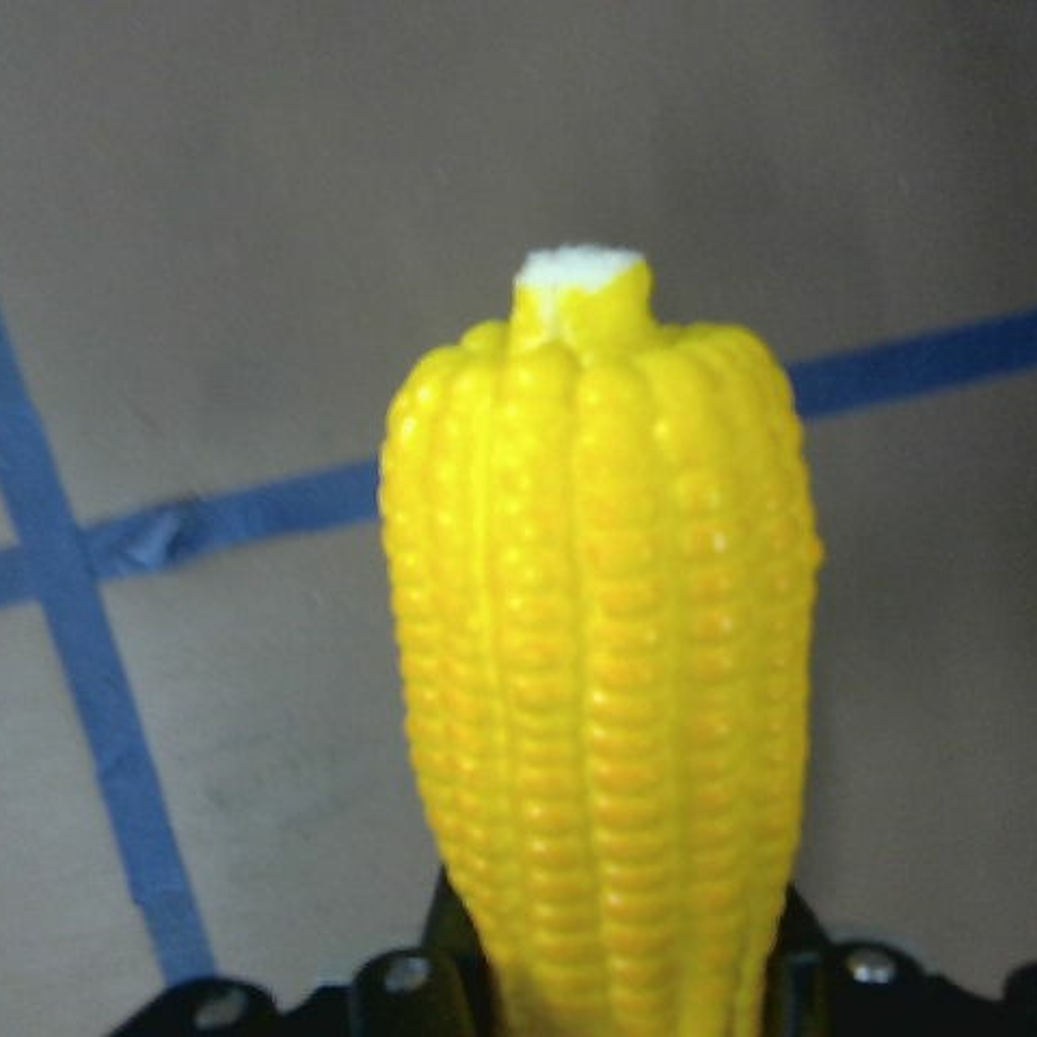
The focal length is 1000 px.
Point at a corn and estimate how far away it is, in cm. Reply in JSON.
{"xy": [603, 551], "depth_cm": 10.0}
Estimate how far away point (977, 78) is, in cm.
16.2
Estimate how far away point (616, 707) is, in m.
0.104
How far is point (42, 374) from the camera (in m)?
0.160
